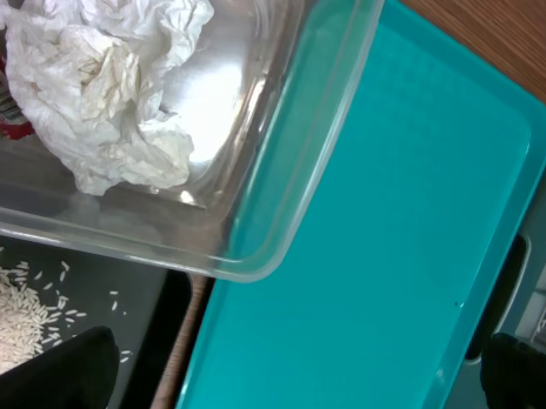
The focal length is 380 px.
> how much do i slide the jaws over and up or down so they're lined up on the white tissue at x=94, y=48
(A) 9.7 centimetres to the left and 6.3 centimetres up
(B) 9.7 centimetres to the right and 6.3 centimetres up
(C) 9.7 centimetres to the left and 6.3 centimetres down
(D) 9.7 centimetres to the right and 6.3 centimetres down
(A)
> Advance the TCP 9 centimetres along its approach direction: would it remain short of the white tissue at x=94, y=48?
(A) Yes
(B) No
(A)
